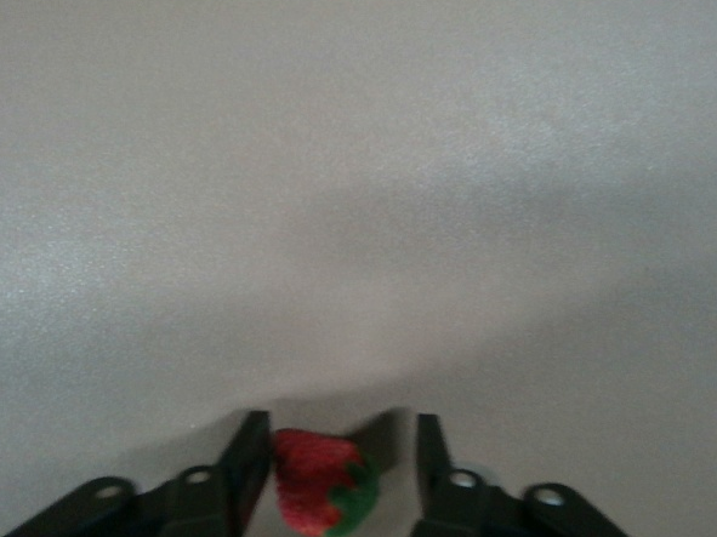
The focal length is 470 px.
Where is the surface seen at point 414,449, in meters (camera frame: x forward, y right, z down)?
(0.165, 0.020, 0.064)

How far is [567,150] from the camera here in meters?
0.17

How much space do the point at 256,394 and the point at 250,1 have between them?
13.0cm

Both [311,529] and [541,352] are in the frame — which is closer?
[311,529]

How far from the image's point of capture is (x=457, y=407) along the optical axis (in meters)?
0.17

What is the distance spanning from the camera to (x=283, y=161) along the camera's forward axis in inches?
6.20

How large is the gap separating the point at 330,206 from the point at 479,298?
0.201 feet

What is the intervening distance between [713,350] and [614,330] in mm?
42

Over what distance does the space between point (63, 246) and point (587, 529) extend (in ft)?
0.54

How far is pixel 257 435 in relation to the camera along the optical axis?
0.14m

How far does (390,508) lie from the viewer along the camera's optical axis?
0.544 ft

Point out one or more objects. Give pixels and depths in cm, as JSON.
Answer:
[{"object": "red strawberry", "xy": [318, 481], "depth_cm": 14.0}]

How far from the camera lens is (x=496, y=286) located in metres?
0.17

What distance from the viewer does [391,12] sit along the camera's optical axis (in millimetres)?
158

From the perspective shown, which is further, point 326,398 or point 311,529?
point 326,398

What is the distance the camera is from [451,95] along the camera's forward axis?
0.16 metres

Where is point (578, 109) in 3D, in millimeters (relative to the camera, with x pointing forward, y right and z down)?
(165, 78, -57)
